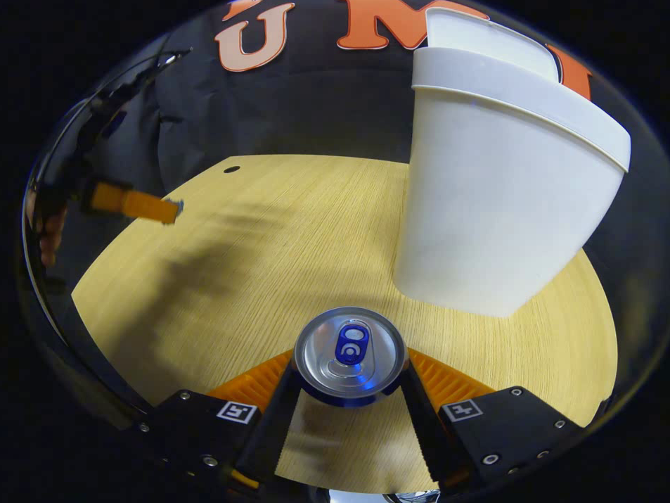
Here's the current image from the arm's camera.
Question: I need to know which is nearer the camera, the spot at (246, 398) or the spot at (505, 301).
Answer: The spot at (246, 398)

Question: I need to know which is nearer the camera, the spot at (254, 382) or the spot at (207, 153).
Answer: The spot at (254, 382)

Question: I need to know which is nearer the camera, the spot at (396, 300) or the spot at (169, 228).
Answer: The spot at (396, 300)

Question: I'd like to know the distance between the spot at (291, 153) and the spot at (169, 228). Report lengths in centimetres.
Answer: 42.4 centimeters

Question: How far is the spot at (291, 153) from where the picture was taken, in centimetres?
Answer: 61.4 centimeters

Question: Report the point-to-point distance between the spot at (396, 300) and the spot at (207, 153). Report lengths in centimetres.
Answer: 73.3 centimeters

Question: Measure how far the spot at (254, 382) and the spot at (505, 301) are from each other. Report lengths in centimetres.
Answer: 25.0 centimeters

